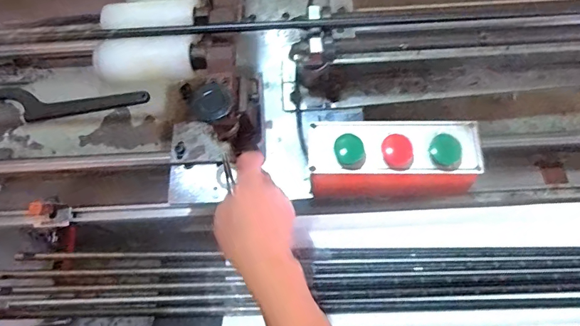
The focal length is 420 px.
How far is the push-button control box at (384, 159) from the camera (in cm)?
57.2
